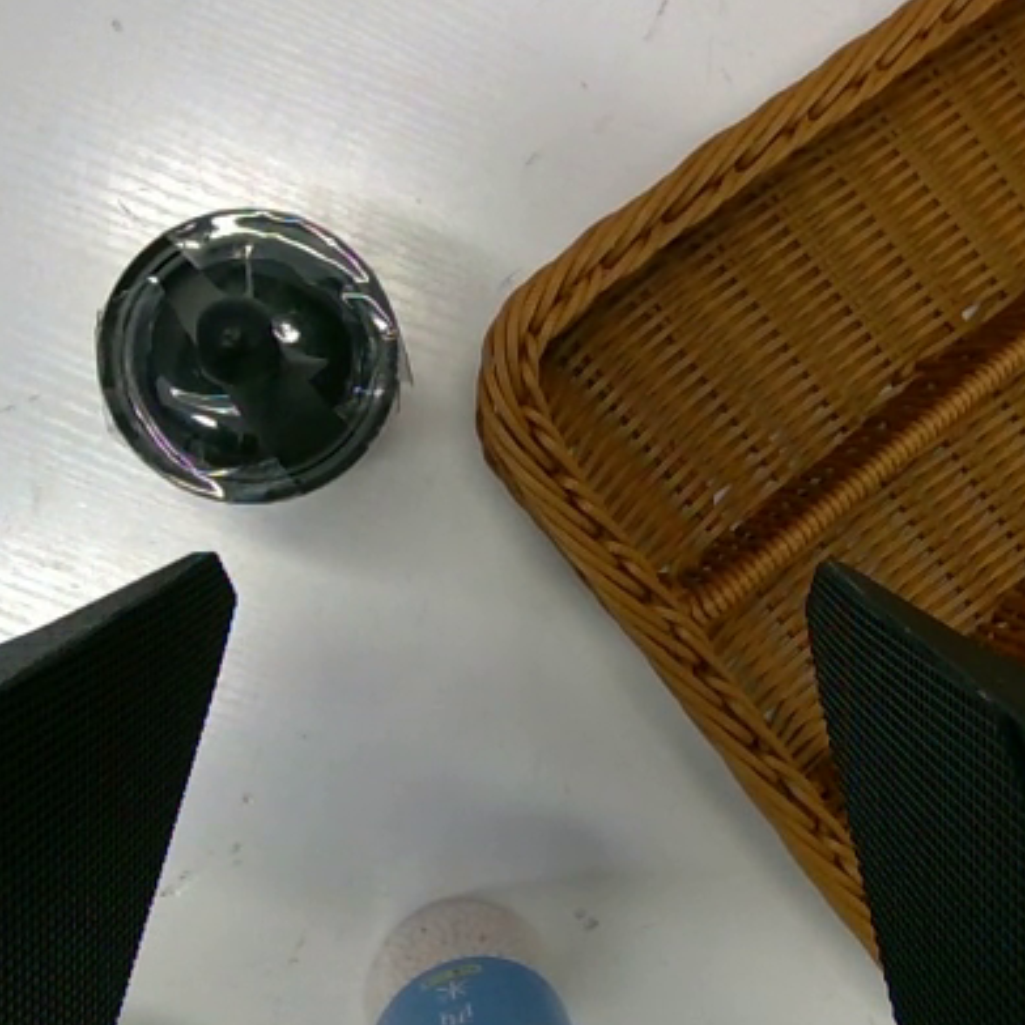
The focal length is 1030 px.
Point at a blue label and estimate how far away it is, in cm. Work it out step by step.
Pixel: (471, 1010)
Edges: (383, 1015), (566, 1015)
Size in the image = 566 - 383 = 183 px
Physical size ≈ 5.0 cm
Distance = focal length × physical size / size in the image = 1030 × 5.0 / 183 = 28.1 cm
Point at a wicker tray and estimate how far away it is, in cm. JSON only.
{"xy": [1008, 328], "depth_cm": 31.8}
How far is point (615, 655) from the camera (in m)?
0.34
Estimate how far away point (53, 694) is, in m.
0.10
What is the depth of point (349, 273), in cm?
21.1
